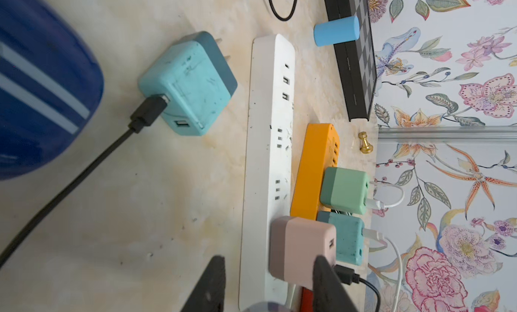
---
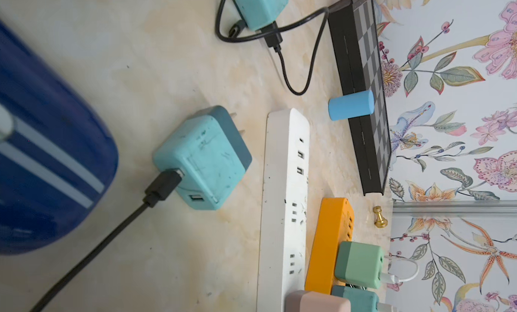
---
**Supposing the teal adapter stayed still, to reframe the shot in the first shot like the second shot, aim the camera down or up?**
up

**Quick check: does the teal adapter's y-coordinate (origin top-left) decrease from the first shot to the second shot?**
no

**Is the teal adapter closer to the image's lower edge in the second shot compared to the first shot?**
yes

